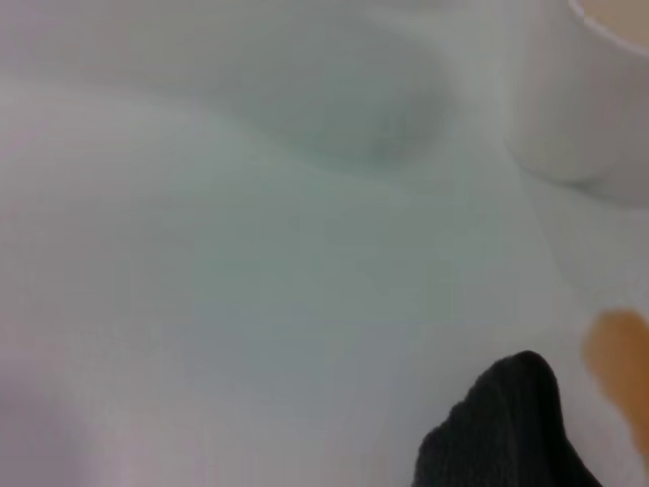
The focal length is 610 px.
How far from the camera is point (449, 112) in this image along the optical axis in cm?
26.3

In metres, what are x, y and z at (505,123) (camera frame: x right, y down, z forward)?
(0.073, -0.051, 0.259)

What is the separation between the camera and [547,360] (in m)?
0.22

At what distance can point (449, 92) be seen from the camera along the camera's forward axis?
26.7 centimetres

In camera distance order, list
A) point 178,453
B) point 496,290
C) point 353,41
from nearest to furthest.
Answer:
point 178,453, point 496,290, point 353,41

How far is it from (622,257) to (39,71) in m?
0.24

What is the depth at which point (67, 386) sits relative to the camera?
200 mm

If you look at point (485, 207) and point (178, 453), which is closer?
point (178, 453)

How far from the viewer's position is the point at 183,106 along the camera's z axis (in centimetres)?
24.8

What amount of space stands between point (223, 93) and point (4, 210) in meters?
0.09

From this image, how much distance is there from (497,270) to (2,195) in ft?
0.61

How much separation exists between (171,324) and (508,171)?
146 millimetres

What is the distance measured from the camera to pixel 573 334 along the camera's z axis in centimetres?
22.9

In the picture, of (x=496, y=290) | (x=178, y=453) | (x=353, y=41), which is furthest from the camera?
(x=353, y=41)

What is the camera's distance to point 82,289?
214 millimetres

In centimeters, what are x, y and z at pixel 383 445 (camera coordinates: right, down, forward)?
(1.7, 6.7, 20.5)

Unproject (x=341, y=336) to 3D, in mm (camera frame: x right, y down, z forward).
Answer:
(3, 32, 218)

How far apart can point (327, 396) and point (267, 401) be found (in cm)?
2.0

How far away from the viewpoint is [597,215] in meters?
0.25

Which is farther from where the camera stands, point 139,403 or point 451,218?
point 451,218

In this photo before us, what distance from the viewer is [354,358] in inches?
8.48

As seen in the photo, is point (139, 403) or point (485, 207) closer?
point (139, 403)

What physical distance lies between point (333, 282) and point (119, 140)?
0.326ft
